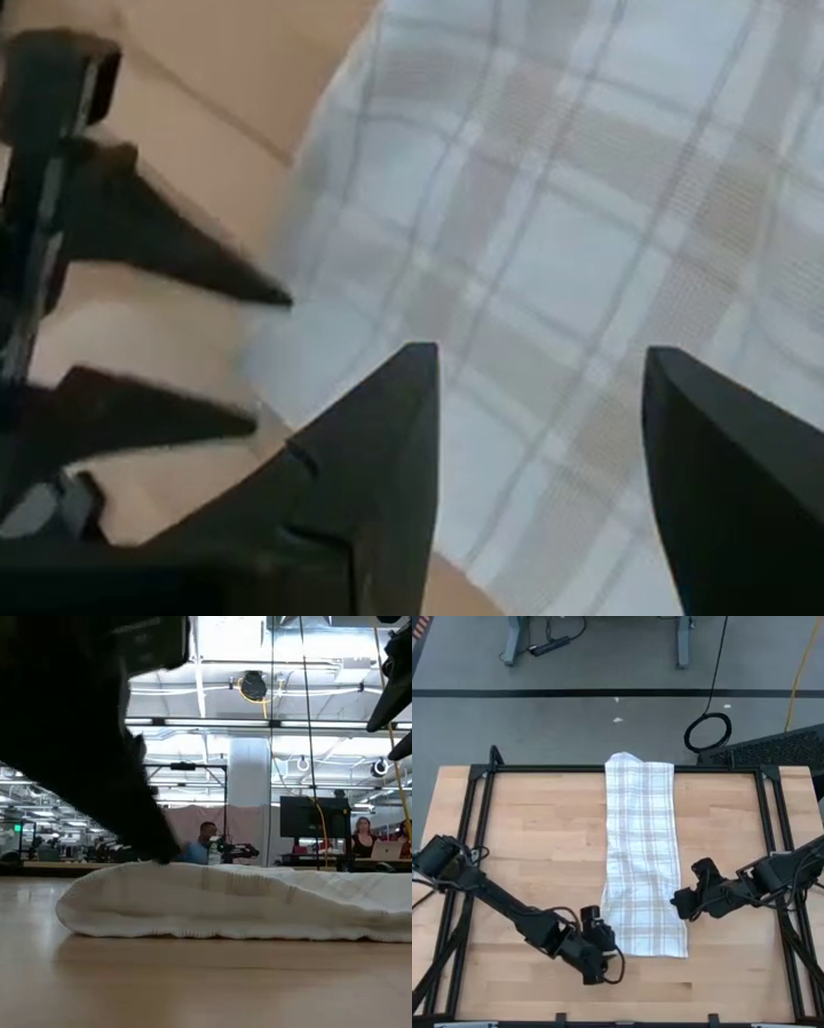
the towel at [746, 100] depth value	22.1 centimeters.
gripper-frame up/down to the towel at [746, 100]	Up by 1.0 centimeters.
sideways offset of the towel at [746, 100] from fingertips	Right by 6.4 centimeters.
